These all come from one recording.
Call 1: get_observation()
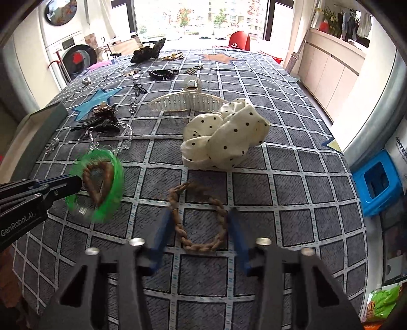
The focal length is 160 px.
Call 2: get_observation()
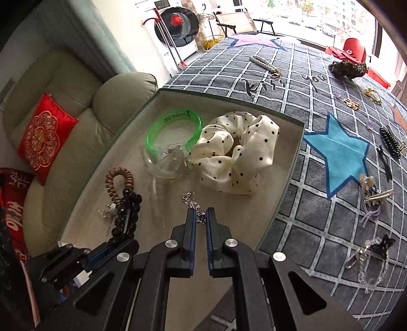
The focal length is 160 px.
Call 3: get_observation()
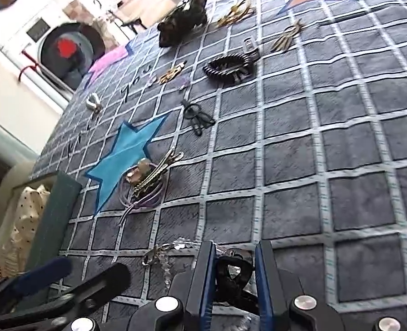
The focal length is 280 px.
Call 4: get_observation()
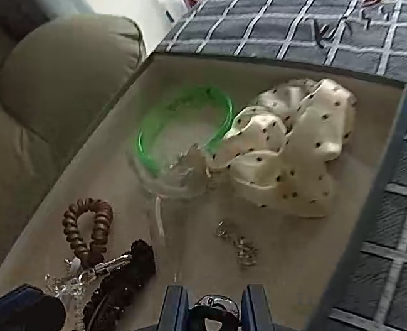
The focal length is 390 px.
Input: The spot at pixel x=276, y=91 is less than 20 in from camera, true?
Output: Yep.
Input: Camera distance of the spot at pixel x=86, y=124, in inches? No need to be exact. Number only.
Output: 22
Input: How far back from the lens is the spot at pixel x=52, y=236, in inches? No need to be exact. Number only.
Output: 11
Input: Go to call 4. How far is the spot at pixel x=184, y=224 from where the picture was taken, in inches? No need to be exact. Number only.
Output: 9
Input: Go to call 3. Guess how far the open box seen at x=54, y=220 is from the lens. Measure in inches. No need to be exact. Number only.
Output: 11
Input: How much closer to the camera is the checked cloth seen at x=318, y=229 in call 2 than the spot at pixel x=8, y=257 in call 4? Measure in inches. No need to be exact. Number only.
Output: 5
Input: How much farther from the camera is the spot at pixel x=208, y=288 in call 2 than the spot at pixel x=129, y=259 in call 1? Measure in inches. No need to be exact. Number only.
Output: 2
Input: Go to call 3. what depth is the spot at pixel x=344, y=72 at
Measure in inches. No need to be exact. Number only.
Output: 8
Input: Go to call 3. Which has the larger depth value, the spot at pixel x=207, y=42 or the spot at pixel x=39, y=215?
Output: spot at pixel x=207, y=42
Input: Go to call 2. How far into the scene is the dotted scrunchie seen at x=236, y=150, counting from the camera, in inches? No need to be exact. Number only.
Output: 5
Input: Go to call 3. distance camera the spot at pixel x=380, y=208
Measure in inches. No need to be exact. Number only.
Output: 5
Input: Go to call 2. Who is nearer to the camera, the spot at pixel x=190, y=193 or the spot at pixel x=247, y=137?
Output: spot at pixel x=247, y=137
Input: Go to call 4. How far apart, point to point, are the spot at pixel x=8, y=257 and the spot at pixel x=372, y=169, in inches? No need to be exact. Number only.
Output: 10
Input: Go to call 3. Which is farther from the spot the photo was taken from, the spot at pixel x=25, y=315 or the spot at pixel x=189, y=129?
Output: spot at pixel x=189, y=129
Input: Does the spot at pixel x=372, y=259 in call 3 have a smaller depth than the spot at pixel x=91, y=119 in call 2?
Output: Yep.
